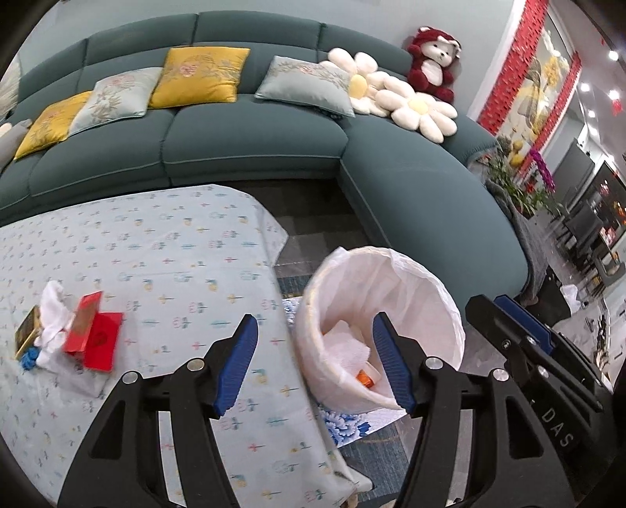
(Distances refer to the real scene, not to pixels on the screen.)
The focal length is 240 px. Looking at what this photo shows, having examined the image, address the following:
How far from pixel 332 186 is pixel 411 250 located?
78.3 cm

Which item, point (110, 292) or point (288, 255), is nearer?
point (110, 292)

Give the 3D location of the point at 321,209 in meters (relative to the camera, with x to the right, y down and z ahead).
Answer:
(0.034, -0.213, 1.148)

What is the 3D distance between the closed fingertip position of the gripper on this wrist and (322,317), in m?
0.337

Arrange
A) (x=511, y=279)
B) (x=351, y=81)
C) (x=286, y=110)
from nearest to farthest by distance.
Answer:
(x=511, y=279) < (x=286, y=110) < (x=351, y=81)

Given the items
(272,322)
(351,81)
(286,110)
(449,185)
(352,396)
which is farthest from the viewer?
(351,81)

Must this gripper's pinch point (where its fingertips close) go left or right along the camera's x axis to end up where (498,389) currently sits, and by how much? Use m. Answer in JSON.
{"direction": "right", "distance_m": 0.065}

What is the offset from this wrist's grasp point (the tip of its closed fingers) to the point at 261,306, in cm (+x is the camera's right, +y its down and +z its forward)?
(-6.8, 3.4, 17.2)

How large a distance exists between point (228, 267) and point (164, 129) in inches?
28.31

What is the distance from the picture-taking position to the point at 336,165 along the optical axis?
3.016 feet

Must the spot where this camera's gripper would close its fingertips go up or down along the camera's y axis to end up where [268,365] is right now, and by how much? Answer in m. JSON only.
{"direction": "down", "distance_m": 0.096}

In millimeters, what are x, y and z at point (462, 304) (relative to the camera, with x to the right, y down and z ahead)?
(358, 122, 494)

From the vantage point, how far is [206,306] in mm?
283

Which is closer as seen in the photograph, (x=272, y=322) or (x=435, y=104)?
(x=272, y=322)

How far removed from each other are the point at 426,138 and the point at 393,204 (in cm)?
74.2

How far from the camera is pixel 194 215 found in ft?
1.226

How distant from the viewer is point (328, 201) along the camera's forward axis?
1201 mm

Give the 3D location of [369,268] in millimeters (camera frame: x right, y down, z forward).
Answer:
(94, 25, 399)

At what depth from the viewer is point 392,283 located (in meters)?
0.409

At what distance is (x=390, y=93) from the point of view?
1.092 m

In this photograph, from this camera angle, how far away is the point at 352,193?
0.852m

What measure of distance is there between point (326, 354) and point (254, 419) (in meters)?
0.112

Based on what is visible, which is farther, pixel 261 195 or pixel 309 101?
pixel 261 195

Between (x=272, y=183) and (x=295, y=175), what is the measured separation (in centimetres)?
26.8

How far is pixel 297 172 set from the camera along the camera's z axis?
0.926 metres

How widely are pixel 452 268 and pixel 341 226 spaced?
644 millimetres

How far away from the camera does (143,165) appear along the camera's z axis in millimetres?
634
